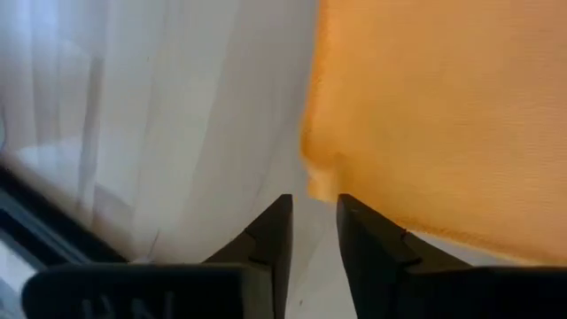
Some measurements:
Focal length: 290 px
Say the depth of the spot at pixel (230, 41). [mm] Reply in plain English.
It's about 155 mm away.
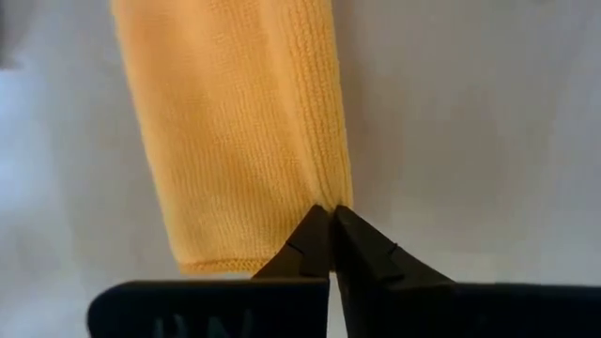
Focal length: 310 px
Say the depth of the spot at pixel (208, 96). [mm] Reply in plain English.
It's about 133 mm away.
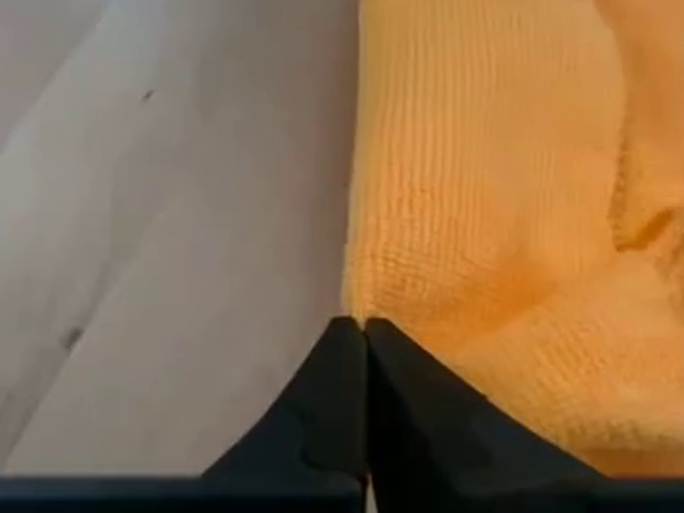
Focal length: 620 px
Say the depth of the spot at pixel (94, 133). [mm] Reply in plain English.
It's about 163 mm away.
